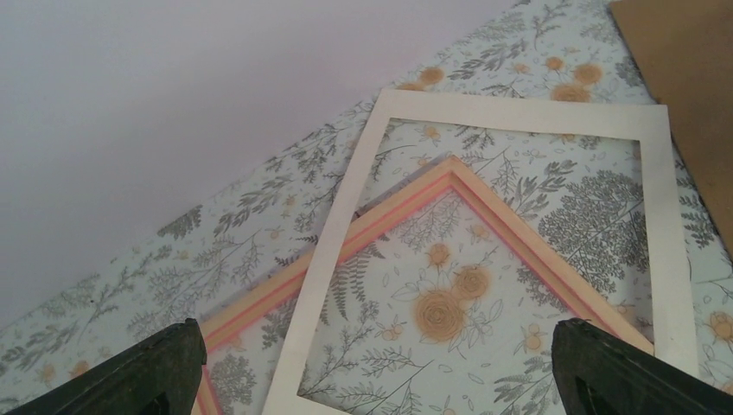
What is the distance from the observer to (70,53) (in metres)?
0.271

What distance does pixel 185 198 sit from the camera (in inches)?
16.73

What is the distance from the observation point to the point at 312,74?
1.327 feet

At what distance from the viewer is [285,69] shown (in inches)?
15.05

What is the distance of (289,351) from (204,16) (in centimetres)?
28.9

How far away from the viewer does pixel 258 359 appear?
1.115 feet

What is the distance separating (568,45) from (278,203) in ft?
1.282

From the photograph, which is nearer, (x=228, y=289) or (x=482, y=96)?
(x=228, y=289)

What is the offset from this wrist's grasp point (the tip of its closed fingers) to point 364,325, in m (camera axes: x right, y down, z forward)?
(-0.005, 0.072, 0.241)

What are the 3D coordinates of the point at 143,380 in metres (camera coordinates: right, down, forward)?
(-0.044, 0.034, 0.073)

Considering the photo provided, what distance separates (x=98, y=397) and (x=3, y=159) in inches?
13.73

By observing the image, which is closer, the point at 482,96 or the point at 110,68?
the point at 110,68

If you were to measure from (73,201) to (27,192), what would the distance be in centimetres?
3.5

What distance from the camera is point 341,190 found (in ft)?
1.297

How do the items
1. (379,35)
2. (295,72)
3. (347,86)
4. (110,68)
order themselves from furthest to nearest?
1. (347,86)
2. (379,35)
3. (295,72)
4. (110,68)

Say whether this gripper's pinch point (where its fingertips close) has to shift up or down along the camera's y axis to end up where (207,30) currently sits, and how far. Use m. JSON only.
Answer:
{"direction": "up", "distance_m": 0.182}

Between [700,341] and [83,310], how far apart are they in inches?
22.59

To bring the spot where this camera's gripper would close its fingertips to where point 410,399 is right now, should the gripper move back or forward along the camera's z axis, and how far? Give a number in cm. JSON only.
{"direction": "forward", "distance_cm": 20.5}

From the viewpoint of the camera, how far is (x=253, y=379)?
1.091ft

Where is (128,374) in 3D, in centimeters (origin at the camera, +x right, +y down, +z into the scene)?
(-4.4, 3.1, 6.9)

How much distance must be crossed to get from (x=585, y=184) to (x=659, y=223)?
0.220 feet

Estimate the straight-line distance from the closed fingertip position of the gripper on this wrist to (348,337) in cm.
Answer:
25.3

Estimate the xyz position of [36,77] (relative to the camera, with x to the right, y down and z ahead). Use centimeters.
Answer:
(-24.2, -9.4, 27.1)

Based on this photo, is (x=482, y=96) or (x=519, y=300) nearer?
(x=519, y=300)

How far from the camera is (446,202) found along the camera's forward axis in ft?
1.238

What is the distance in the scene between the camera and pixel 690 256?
0.310 meters

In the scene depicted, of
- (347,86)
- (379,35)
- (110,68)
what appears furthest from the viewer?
(347,86)
